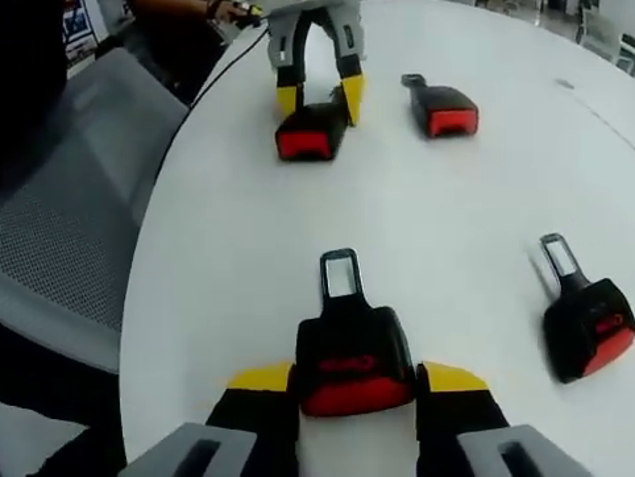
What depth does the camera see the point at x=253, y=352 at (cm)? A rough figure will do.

14

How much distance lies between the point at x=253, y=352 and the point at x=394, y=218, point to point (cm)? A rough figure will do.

12

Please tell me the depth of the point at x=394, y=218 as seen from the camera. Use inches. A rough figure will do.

7

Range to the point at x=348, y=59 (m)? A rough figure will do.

0.22

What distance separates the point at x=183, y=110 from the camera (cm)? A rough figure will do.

41

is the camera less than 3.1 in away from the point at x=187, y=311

no

